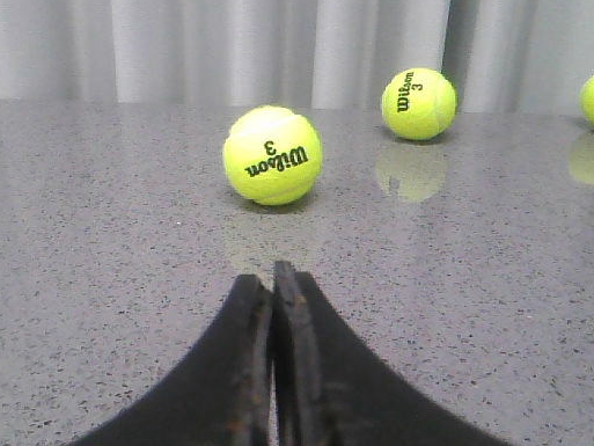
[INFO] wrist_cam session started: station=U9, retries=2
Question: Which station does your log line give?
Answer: The log line gives station U9.

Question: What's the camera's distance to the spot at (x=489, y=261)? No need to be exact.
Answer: 34 centimeters

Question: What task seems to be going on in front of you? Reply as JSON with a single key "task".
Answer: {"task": "picking up tennis balls"}

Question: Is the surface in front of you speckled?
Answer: Yes, it's speckled.

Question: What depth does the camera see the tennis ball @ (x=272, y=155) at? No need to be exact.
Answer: 36 centimeters

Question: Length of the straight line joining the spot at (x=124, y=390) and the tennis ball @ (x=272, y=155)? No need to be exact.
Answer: 18 centimeters

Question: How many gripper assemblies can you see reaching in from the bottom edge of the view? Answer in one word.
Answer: One

